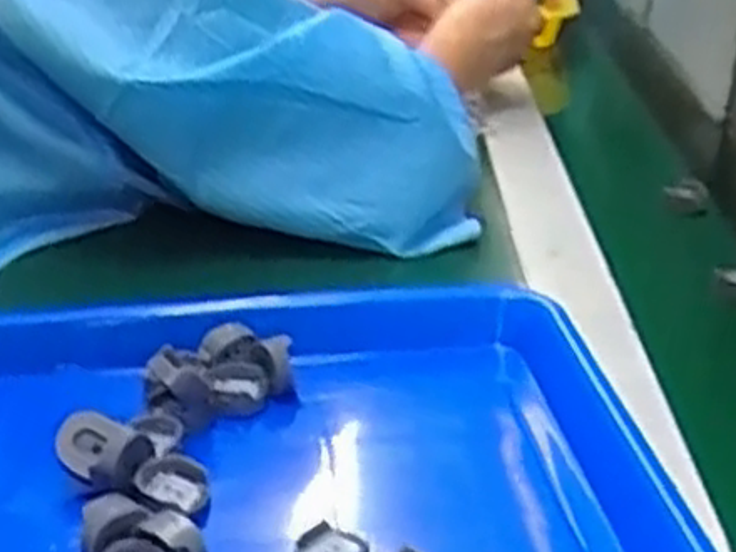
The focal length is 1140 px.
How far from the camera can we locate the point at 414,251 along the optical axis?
2.234ft

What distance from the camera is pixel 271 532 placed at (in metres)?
0.45

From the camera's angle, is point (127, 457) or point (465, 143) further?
point (465, 143)

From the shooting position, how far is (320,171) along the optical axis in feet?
2.17

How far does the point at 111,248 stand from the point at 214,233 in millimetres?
65

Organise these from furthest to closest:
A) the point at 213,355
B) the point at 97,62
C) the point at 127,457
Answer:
the point at 97,62 → the point at 213,355 → the point at 127,457

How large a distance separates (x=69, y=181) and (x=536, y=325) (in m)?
0.31

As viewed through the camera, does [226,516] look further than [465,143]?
No

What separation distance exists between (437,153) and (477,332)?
0.492 ft

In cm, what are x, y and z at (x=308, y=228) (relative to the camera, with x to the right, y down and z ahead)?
(-3.5, -2.8, 67.6)

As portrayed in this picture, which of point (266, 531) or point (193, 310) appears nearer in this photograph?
point (266, 531)

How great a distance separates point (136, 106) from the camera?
25.37 inches

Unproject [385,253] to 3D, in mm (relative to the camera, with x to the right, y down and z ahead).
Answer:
(10, -13, 677)

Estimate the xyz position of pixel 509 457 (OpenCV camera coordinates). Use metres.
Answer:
(0.072, 0.093, 0.576)

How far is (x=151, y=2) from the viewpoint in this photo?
629 millimetres

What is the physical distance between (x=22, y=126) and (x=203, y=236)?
121mm

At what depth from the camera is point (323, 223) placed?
67.1 centimetres

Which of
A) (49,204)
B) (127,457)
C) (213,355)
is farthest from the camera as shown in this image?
(49,204)

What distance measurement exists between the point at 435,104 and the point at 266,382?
232 mm

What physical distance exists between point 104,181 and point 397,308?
223 millimetres

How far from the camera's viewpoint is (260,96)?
64.6cm

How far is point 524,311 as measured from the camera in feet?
1.82

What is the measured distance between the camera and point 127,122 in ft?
2.15
